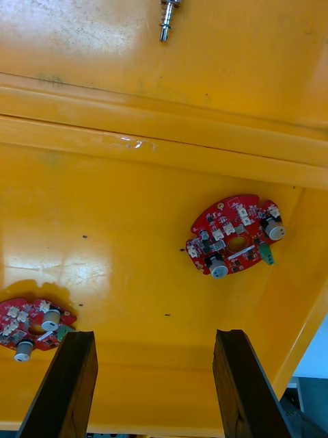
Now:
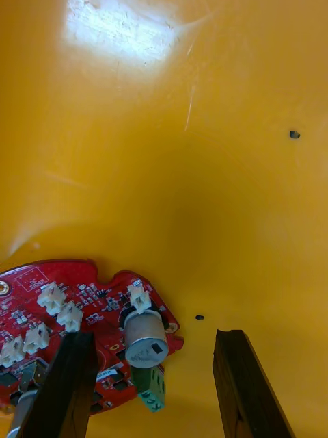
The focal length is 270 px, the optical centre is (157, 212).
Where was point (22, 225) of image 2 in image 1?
out of view
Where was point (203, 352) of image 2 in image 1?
[89, 319]
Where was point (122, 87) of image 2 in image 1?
[16, 236]
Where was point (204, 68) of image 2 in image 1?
[42, 225]
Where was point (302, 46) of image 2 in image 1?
[73, 211]
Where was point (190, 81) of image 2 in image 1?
[38, 230]
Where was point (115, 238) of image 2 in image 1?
[34, 283]
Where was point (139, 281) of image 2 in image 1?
[43, 299]
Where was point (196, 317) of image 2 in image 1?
[79, 306]
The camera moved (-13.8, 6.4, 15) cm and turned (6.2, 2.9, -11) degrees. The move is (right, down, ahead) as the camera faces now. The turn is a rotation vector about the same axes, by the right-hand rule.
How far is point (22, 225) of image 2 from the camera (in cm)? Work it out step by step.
In image 1: out of view, so can't triangulate
Depth by eye: about 10.5 cm
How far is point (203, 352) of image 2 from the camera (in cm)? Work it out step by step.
In image 1: (89, 319)
Lens distortion: small
Without the rotation = (89, 319) rotated by (-6.2, -2.9, 11) degrees = (47, 339)
Parallax in x = 47 - 203 = -156 px
Pixels from centre = 47 - 157 = -110 px
Depth = (focal length * move right - pixels from centre * move ahead) / parallax = (270 * (-13.8) - (-110) * 15) / (-156) = (-3726 - (-1650)) / (-156) = -2076 / (-156) = 13.3 cm
